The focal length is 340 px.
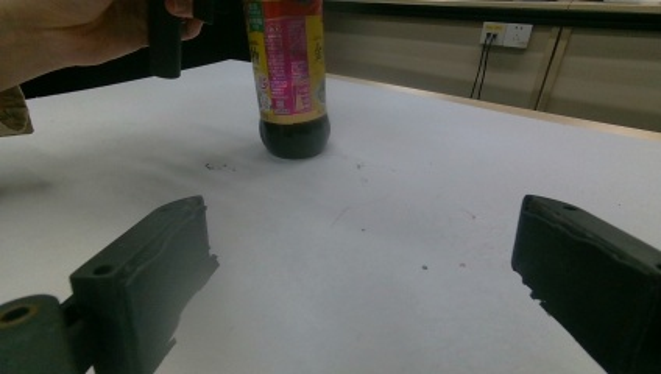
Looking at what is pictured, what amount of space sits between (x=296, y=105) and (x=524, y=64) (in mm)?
1341

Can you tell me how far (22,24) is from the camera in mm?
211

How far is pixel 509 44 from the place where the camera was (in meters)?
1.28

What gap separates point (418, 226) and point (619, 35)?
1.39 m

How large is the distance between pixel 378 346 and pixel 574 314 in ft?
0.31

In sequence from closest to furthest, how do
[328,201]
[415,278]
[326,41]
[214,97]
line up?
[415,278] → [328,201] → [214,97] → [326,41]

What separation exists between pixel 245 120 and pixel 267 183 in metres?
0.15

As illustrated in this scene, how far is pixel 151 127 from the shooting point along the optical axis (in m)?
0.38

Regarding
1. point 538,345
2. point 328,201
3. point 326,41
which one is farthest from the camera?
point 326,41

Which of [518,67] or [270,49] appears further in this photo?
[518,67]

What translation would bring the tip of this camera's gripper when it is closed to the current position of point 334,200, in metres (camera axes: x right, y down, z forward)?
(-0.005, 0.004, 0.139)

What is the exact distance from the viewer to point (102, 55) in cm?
24.5

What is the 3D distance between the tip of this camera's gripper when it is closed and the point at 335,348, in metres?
0.08

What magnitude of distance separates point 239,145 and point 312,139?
3.38 inches

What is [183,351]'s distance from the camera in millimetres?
150

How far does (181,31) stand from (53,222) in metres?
0.17

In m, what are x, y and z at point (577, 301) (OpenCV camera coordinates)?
(0.054, 0.025, 0.073)

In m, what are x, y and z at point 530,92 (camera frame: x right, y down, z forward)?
(0.794, -0.371, 1.330)

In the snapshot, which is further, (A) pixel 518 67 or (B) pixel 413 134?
(A) pixel 518 67

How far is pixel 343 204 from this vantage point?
0.25 metres

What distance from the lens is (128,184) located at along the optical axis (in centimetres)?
27.4

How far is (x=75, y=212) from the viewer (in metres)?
0.24

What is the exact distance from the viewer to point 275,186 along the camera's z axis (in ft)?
0.89

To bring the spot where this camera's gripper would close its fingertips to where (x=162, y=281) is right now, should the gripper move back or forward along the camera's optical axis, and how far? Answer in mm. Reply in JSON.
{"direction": "back", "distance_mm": 45}

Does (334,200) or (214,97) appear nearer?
(334,200)

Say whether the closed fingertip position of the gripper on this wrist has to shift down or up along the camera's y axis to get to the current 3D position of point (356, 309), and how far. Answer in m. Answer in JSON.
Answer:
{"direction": "down", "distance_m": 0.054}

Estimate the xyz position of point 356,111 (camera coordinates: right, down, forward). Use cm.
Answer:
(3.2, -9.3, 41.8)
